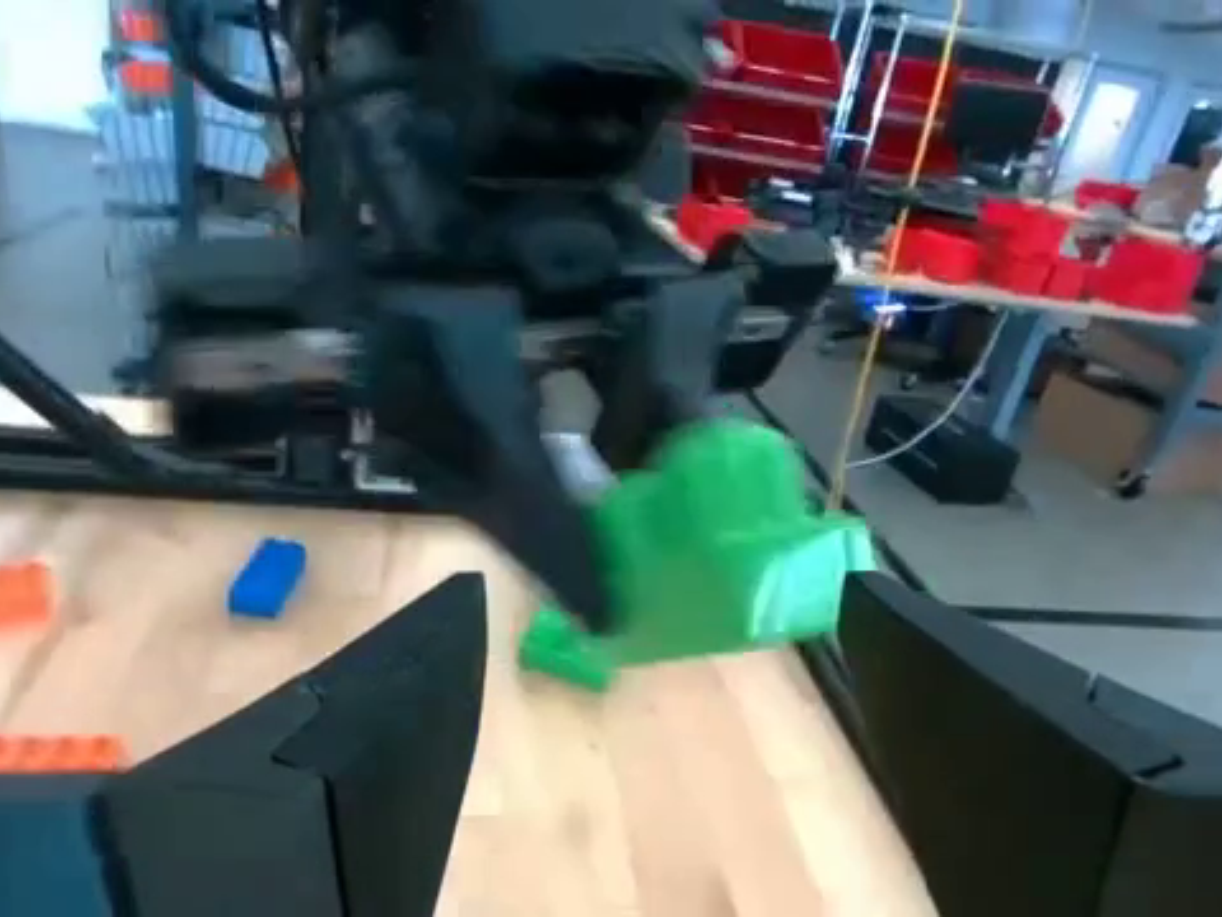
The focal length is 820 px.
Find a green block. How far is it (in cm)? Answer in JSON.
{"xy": [721, 548], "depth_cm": 14.4}
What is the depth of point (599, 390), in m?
0.233
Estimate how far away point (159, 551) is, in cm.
58.5
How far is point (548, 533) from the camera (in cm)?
17.1
